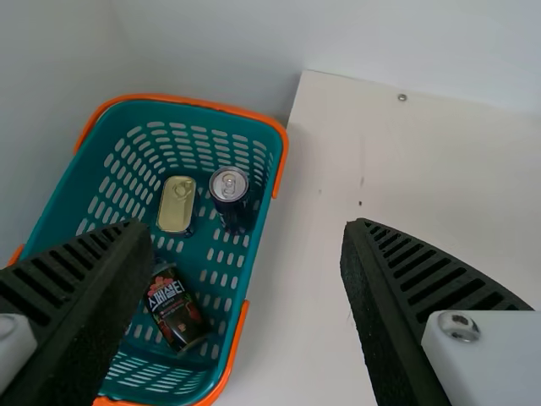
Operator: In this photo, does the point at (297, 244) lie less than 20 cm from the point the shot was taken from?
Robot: no
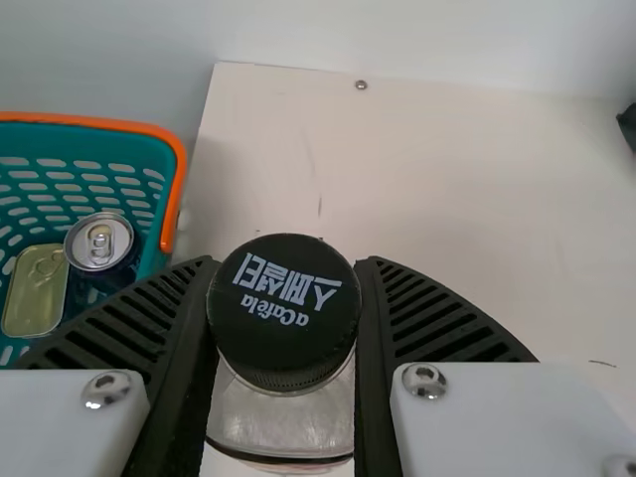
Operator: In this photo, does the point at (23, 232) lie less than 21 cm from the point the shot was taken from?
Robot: no
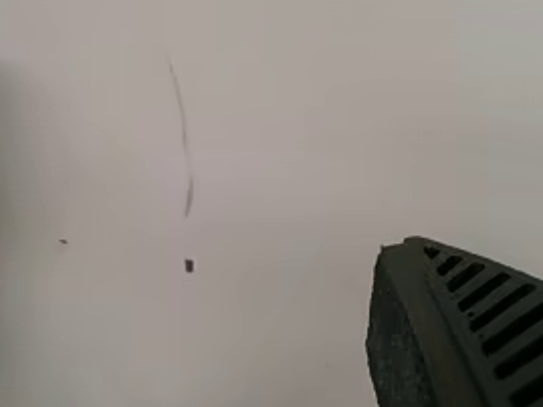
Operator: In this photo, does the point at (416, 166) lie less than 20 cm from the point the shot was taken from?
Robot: no
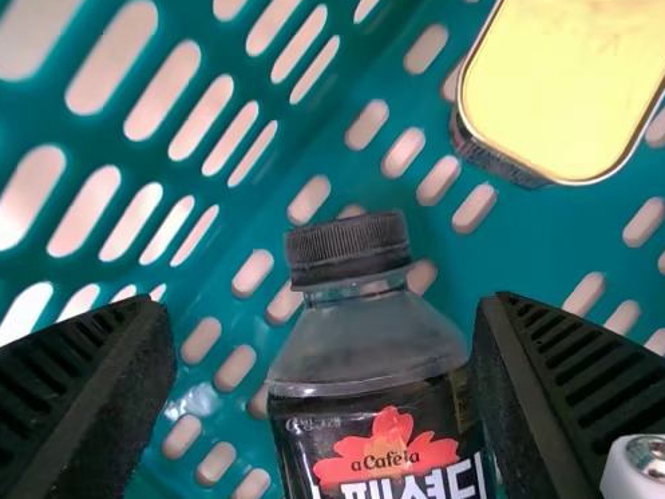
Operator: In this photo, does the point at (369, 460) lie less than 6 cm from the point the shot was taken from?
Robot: no
